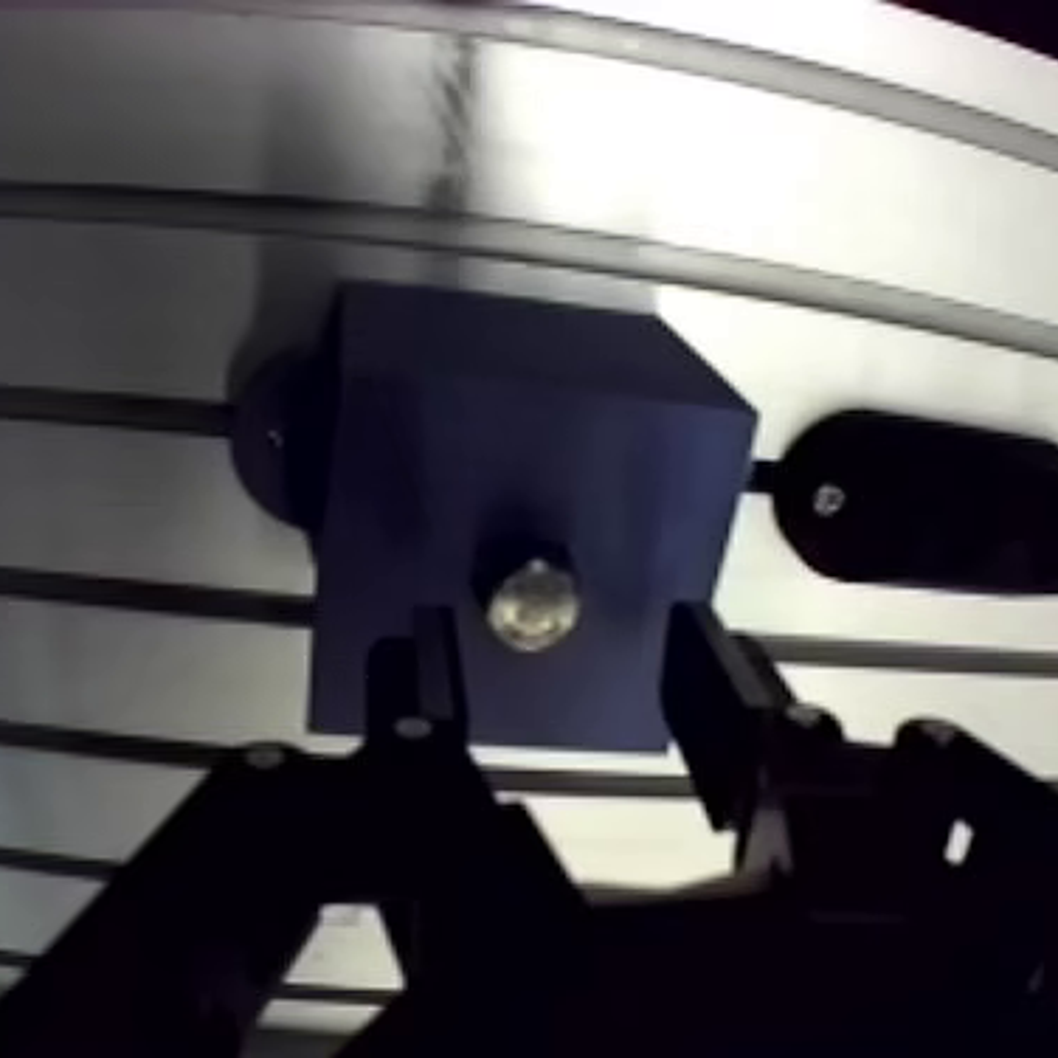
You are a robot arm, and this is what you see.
To drag the shiny metal bolt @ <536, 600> across to the dark blue block @ <541, 429>, does it go up or down in the image?
Answer:
Up.
For grasp planning: is the width of the shiny metal bolt more than 30 millimeters?
Answer:
No.
